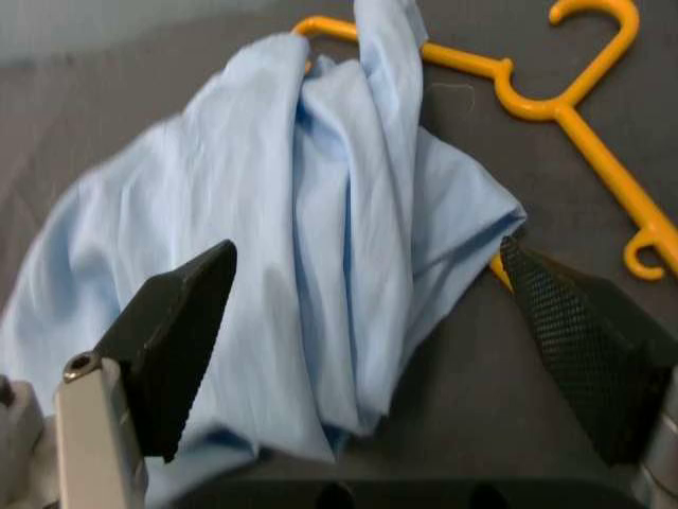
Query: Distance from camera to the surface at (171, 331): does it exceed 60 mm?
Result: Yes
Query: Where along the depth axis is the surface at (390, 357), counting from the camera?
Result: Around 150 mm
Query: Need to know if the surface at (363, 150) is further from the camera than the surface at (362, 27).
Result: No
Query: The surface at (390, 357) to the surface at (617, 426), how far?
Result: Around 82 mm
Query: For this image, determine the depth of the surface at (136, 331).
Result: Around 81 mm
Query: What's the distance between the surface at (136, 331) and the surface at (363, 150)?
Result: Around 114 mm
